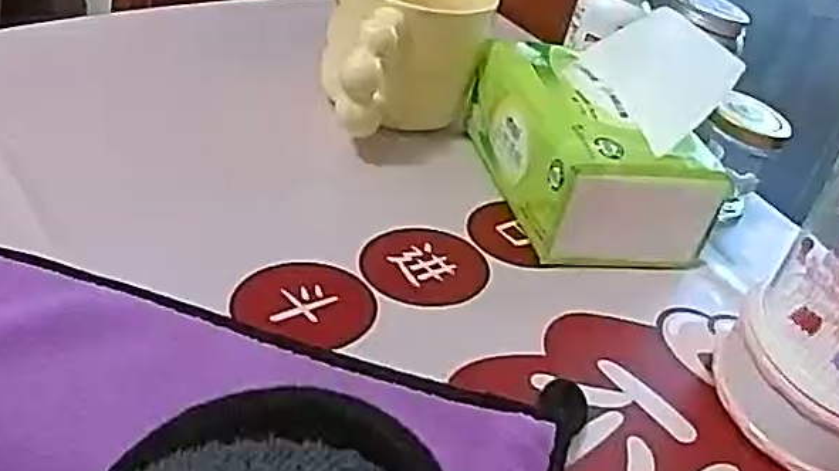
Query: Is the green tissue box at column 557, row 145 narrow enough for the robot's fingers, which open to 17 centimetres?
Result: yes
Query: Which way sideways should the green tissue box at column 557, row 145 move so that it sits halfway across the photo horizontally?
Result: left
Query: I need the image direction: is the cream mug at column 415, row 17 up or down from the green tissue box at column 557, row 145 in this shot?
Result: up
